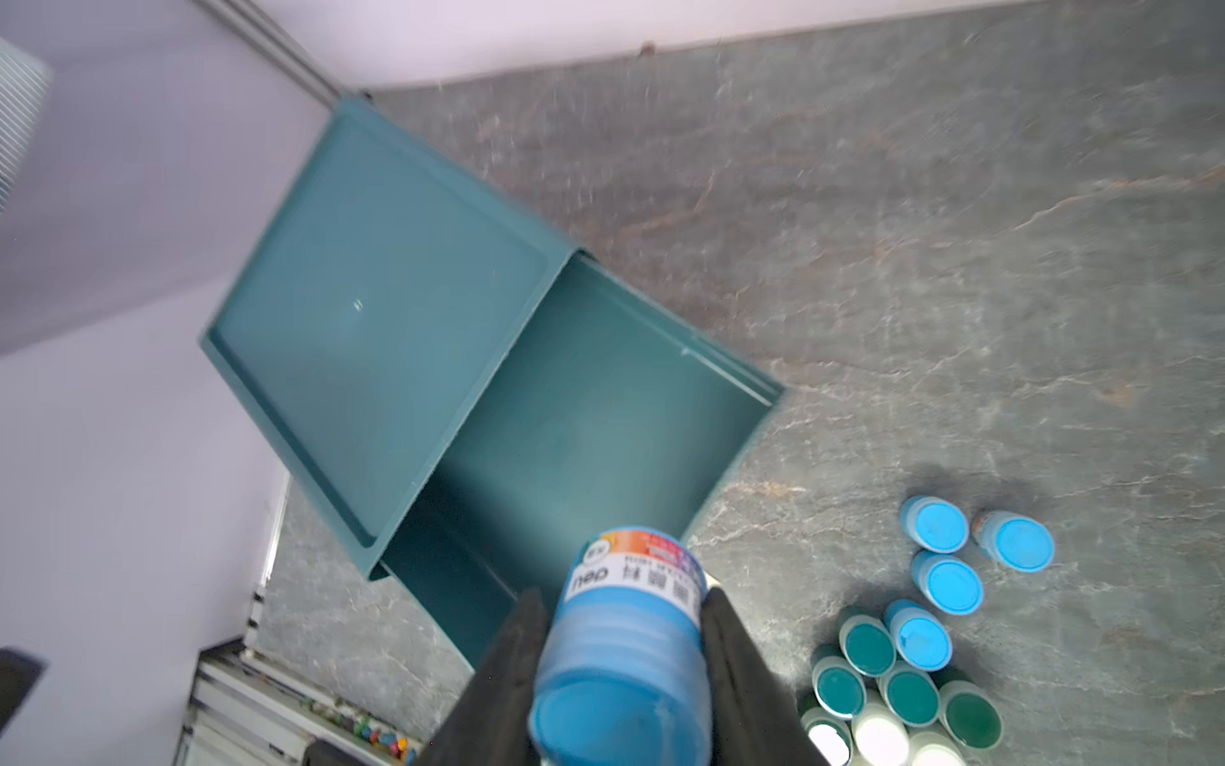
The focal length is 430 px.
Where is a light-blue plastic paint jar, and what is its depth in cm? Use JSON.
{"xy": [933, 519], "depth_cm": 29.8}
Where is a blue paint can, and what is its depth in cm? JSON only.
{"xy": [950, 583], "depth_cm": 29.0}
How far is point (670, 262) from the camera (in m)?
0.423
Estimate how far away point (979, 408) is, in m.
0.327
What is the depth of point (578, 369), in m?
0.260
